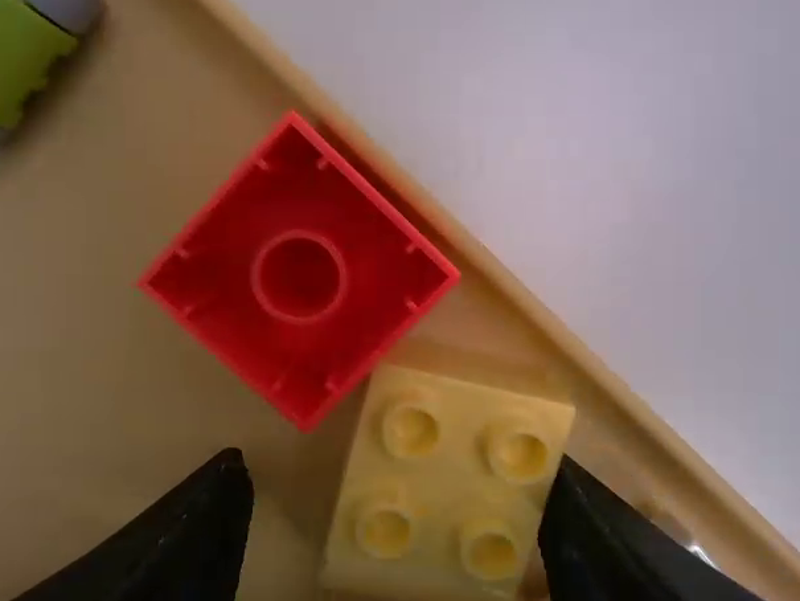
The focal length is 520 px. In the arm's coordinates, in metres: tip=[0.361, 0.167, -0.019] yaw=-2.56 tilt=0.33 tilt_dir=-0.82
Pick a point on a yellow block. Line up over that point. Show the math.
Yellow block: at (451, 485)
Where the gripper would land: (390, 478)
Gap right in the image ≈ 0.010 m
Gap up in the image ≈ 0.008 m
Image right, in the arm's axes = (cos(yaw), sin(yaw)) = (cos(-2.56), sin(-2.56)) = (-0.836, -0.549)
Image up, in the arm's axes = (-sin(yaw), cos(yaw)) = (0.549, -0.836)
Move = gap right × image right + gap up × image up = 0.010 × (-0.836, -0.549) + 0.008 × (0.549, -0.836) = (-0.004, -0.012) m
Goal = tip + move = (0.361, 0.167) + (-0.004, -0.012) = (0.357, 0.155) m
Length of the move = √((-0.004)² + (-0.012)²) = 0.013 m
Lined up before the move (within 0.02 m)? 0.013 < 0.02, so yes
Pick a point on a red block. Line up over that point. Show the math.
Red block: at (299, 276)
Where the gripper would land: (390, 478)
Gap right in the image ≈ -0.013 m
Gap up in the image ≈ 0.038 m
Image right, in the arm's axes = (cos(yaw), sin(yaw)) = (cos(-2.56), sin(-2.56)) = (-0.836, -0.549)
Image up, in the arm's axes = (-sin(yaw), cos(yaw)) = (0.549, -0.836)
Move = gap right × image right + gap up × image up = -0.013 × (-0.836, -0.549) + 0.038 × (0.549, -0.836) = (0.032, -0.025) m
Goal = tip + move = (0.361, 0.167) + (0.032, -0.025) = (0.393, 0.142) m
Length of the move = √(0.032² + (-0.025)²) = 0.041 m
Lined up before the move (within 0.02 m)? 0.041 ≥ 0.02, so no
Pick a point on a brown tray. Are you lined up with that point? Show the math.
Brown tray: at (113, 366)
Where the gripper would land: (390, 478)
Gap right in the image ≈ -0.052 m
Gap up in the image ≈ 0.020 m
Image right, in the arm's axes = (cos(yaw), sin(yaw)) = (cos(-2.56), sin(-2.56)) = (-0.836, -0.549)
Image up, in the arm's axes = (-sin(yaw), cos(yaw)) = (0.549, -0.836)
Move = gap right × image right + gap up × image up = -0.052 × (-0.836, -0.549) + 0.020 × (0.549, -0.836) = (0.054, 0.012) m
Goal = tip + move = (0.361, 0.167) + (0.054, 0.012) = (0.415, 0.179) m
Length of the move = √(0.054² + 0.012²) = 0.055 m
Lined up (within 0.02 m)? 0.055 ≥ 0.02, so no
